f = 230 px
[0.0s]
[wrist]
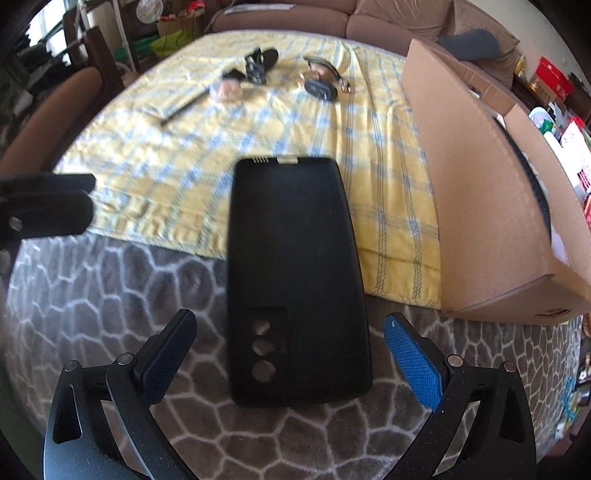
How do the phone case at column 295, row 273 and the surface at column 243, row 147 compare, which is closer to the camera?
phone case at column 295, row 273
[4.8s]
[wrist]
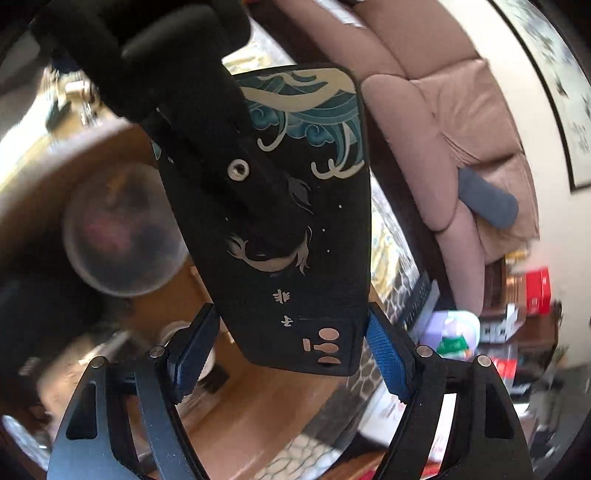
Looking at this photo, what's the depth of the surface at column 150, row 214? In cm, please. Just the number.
11.0
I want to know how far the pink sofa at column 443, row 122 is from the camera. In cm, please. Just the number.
80.1
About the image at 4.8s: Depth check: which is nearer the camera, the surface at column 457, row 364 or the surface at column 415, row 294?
surface at column 457, row 364
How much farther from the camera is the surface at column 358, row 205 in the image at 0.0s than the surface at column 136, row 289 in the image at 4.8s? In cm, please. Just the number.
5.4
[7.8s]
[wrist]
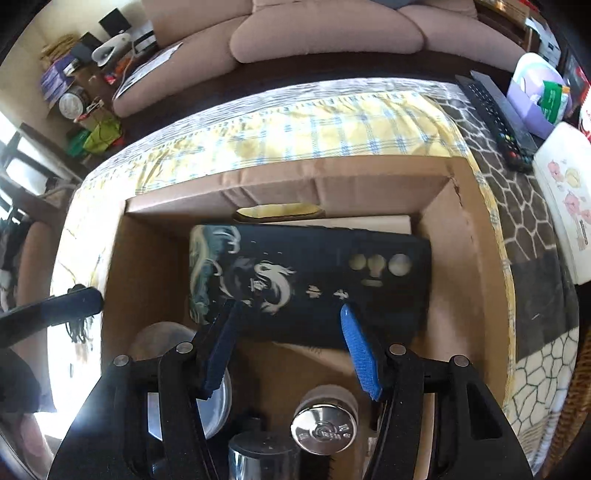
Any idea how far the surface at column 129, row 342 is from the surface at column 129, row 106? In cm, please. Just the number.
96.0
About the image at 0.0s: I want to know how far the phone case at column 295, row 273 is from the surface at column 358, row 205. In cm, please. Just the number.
6.6
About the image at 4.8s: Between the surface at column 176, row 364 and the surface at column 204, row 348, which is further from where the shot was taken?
surface at column 204, row 348
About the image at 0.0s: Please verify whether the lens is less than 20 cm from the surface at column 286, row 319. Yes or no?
yes
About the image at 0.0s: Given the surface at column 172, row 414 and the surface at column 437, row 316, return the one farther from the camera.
surface at column 437, row 316
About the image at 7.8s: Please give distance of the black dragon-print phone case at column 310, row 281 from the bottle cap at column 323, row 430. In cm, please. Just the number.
9.1
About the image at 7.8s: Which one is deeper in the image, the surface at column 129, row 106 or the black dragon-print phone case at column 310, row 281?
surface at column 129, row 106
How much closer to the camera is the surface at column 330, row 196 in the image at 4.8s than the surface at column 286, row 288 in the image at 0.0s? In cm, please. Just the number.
5.4
